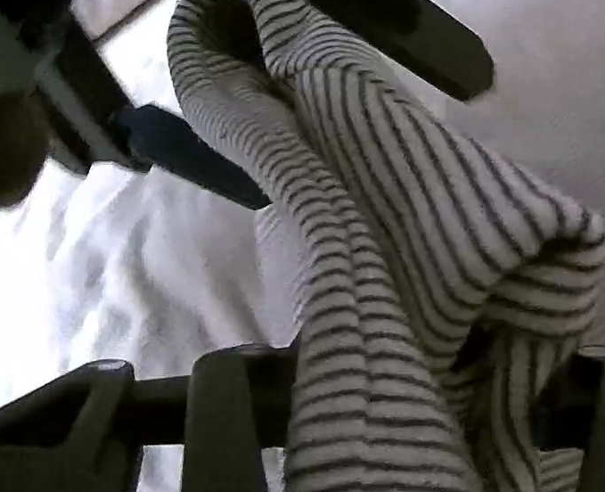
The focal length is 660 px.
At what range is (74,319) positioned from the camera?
0.996ft

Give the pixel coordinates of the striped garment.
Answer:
(413,241)

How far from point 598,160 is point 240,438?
0.656 ft

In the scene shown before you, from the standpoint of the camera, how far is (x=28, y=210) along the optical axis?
360 millimetres

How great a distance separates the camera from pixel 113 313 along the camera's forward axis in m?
0.298

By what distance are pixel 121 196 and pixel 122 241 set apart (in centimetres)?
3.0

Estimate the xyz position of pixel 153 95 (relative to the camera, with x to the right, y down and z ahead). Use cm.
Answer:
(-9.1, -8.7, 38.5)

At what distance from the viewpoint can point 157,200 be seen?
1.088 ft

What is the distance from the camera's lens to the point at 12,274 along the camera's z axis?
336 mm

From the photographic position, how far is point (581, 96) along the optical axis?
0.286 metres

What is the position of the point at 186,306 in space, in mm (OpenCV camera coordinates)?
(-51, 27, 288)

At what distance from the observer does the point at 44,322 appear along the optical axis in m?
0.309

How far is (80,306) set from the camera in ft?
1.008

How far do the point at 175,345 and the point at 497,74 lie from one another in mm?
201

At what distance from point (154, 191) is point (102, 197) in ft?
0.106
